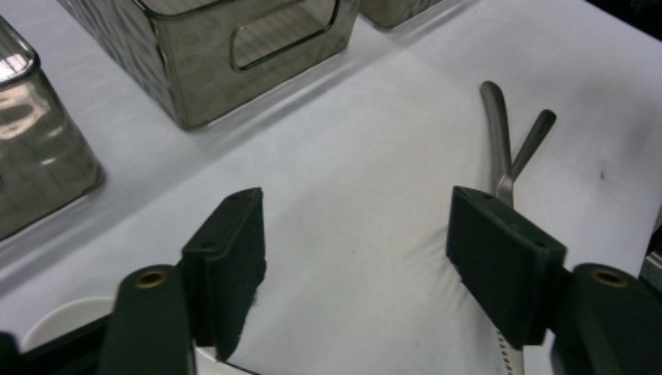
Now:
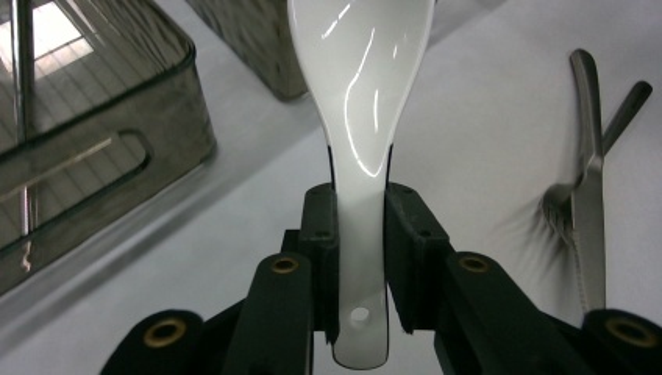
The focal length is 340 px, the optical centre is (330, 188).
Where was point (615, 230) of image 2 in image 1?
hidden
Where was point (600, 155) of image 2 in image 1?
[510, 177]
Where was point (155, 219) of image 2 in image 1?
[17, 259]
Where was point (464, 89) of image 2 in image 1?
[378, 118]
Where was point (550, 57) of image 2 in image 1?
[462, 88]
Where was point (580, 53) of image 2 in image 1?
[488, 85]
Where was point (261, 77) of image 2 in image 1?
[163, 106]
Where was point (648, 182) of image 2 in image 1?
[559, 201]
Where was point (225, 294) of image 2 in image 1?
hidden
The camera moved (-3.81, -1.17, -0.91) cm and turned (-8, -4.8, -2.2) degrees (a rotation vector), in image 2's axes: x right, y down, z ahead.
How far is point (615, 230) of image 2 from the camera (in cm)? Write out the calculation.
Match in image 1: hidden, so can't triangulate
Estimated depth ≈ 21.4 cm
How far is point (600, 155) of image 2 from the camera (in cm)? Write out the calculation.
Match in image 1: (510, 177)
Lens distortion: small
Without the rotation = (510, 177) rotated by (8, 4.8, 2.2) degrees = (552, 135)
Disparity in x = 552 - 600 = -48 px
Pixels from centre = 552 - 330 = 222 px
Depth = (focal length × move right - pixels from centre × move ahead) / disparity = (340 × (-3.81) - 222 × (-0.91)) / (-48) = (-1295.4 - (-202.02)) / (-48) = -1093.38 / (-48) = 22.8 cm
